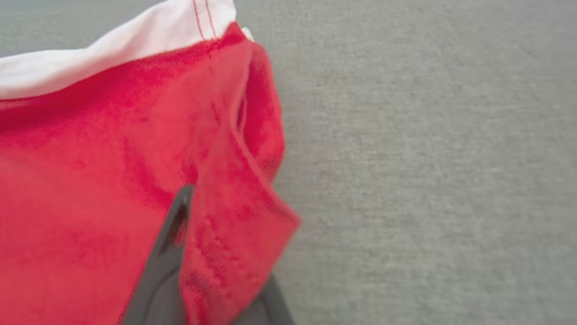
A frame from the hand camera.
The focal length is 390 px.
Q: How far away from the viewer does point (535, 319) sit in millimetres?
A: It's 111 millimetres away.
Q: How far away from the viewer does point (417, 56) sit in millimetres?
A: It's 183 millimetres away.
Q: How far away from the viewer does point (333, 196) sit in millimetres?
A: It's 131 millimetres away.
